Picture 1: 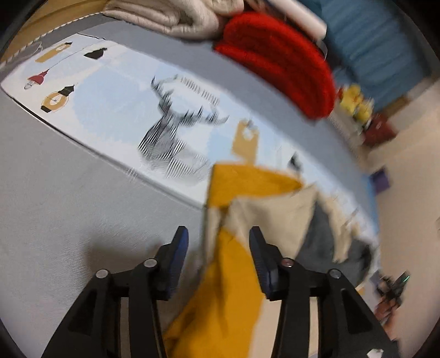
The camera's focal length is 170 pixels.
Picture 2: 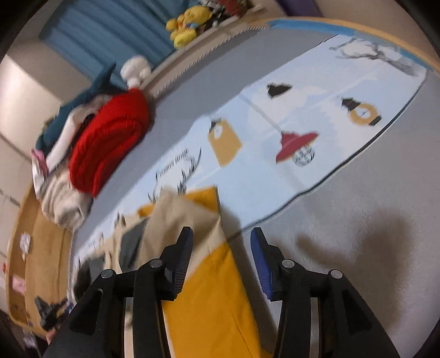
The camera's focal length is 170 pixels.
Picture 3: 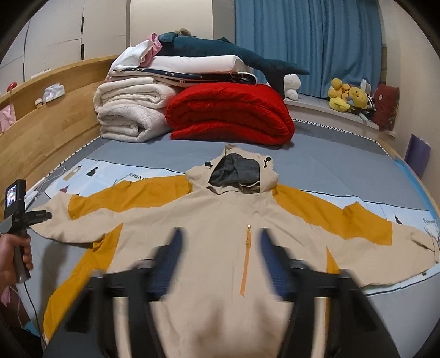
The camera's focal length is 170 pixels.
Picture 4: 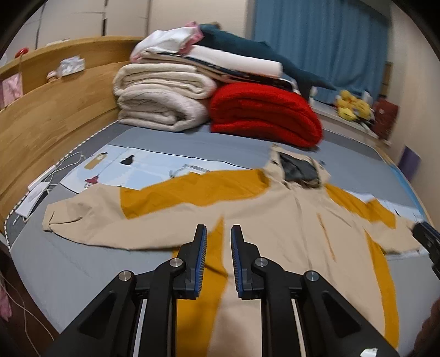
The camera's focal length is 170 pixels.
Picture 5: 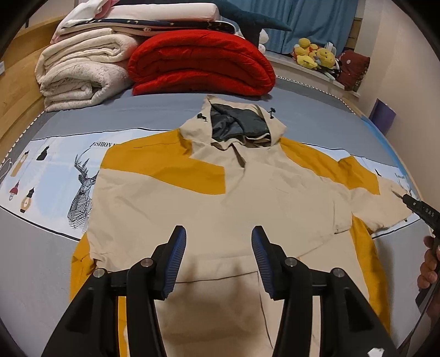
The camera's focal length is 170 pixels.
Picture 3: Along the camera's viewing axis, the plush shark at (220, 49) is 68.8 centimeters out.
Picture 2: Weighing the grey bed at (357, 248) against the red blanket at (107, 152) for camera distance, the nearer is the grey bed.
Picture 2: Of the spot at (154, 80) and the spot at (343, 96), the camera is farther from the spot at (154, 80).
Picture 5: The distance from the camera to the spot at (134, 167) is 29.0 centimeters.
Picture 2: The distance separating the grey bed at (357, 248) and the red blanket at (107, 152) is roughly 89.9 centimeters.
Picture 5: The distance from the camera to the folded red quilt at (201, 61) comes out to 46.9 centimeters.
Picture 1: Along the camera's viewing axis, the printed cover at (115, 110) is 22.0 centimeters out.
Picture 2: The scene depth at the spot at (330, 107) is 21.4 centimeters.
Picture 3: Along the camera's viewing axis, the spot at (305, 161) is 61.9 centimeters out.
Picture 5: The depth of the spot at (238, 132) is 36.8 centimeters.
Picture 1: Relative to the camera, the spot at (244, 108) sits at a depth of 40.3 centimeters.
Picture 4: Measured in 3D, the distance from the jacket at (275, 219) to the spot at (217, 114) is 54.9 centimeters.
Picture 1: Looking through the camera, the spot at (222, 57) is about 48.7 centimeters away.
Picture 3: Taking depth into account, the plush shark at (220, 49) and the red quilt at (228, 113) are 41.9 centimeters apart.
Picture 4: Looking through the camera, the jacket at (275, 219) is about 39.7 centimeters away.
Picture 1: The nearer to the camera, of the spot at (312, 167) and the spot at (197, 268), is the spot at (197, 268).
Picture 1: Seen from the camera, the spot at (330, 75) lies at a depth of 42.2 centimeters.
